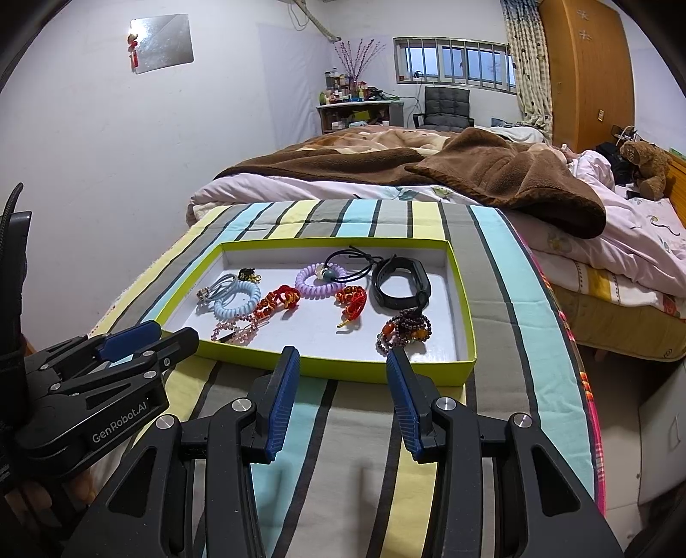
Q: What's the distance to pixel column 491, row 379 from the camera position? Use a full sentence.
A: From where the picture was taken, pixel column 491, row 379 is about 170 millimetres away.
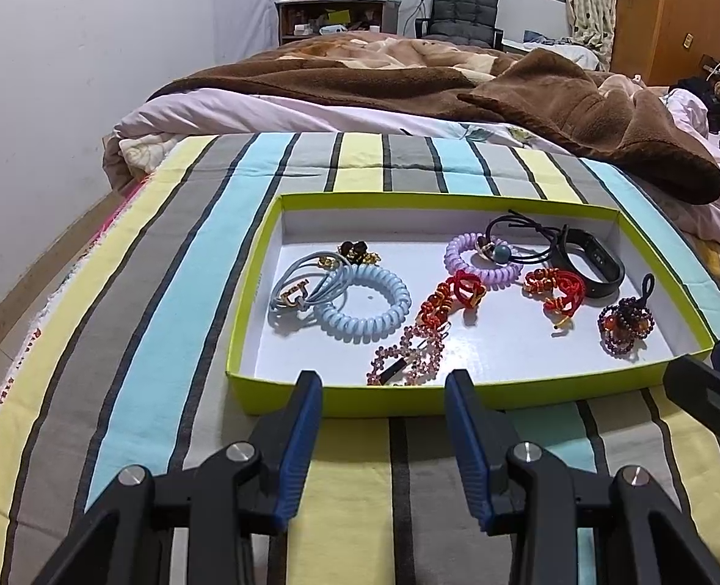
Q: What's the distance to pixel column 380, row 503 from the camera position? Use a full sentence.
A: From where the picture was taken, pixel column 380, row 503 is about 144 millimetres away.
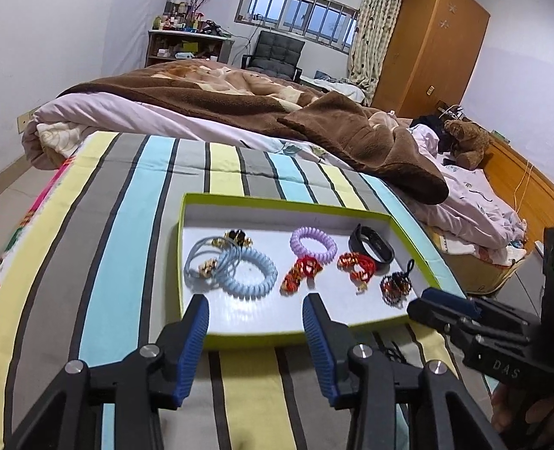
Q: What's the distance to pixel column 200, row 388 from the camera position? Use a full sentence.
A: From where the picture was taken, pixel column 200, row 388 is about 147 millimetres away.
